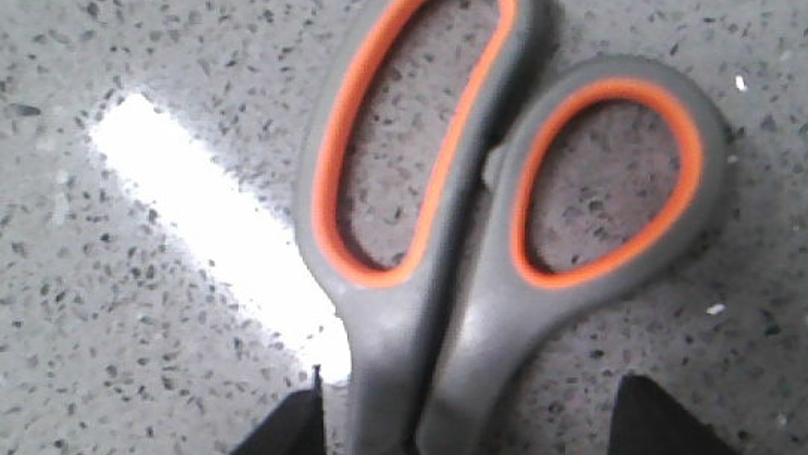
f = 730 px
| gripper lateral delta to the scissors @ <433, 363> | Left 0.3 inches. |
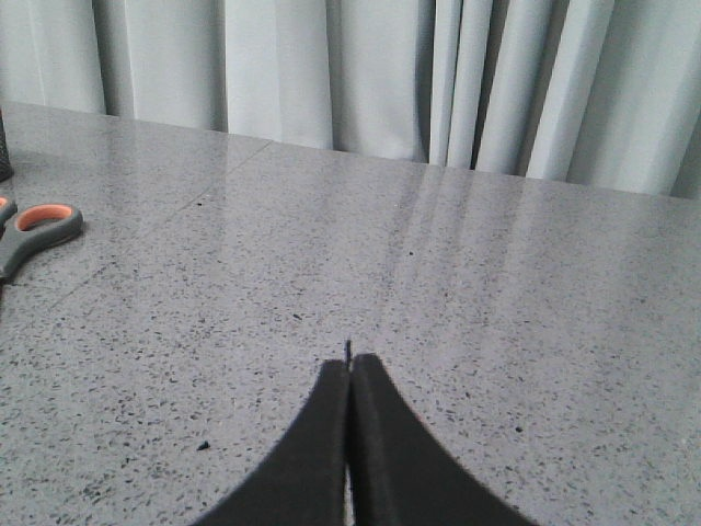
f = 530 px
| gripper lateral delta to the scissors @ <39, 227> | Left 8.1 inches. |
